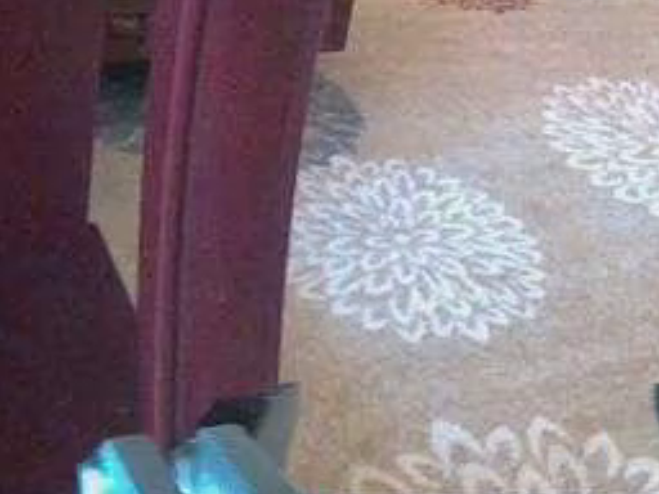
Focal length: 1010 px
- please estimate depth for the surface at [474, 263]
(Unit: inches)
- About 42.9in.
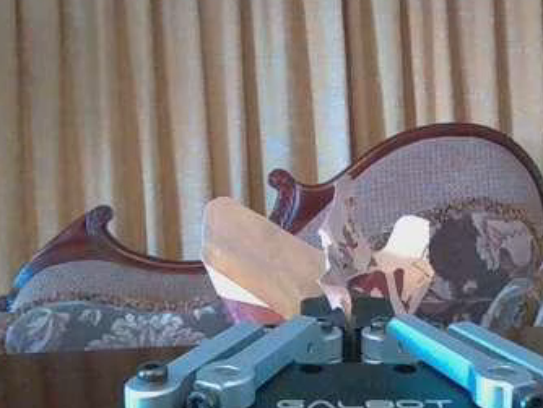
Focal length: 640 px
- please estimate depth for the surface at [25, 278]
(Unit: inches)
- About 78.4in.
